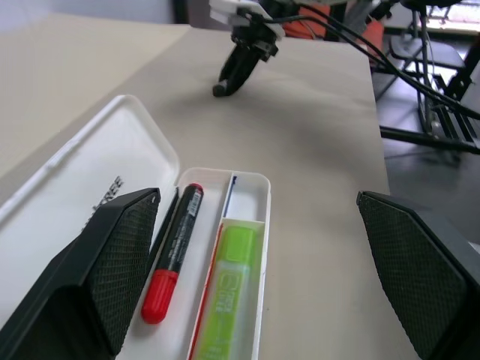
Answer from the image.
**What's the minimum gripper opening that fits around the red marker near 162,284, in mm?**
17 millimetres

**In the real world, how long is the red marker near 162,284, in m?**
0.121 metres

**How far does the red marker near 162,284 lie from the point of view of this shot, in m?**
0.206 metres

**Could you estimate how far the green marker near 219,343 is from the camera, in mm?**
183 millimetres

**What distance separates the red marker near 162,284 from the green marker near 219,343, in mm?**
55 millimetres

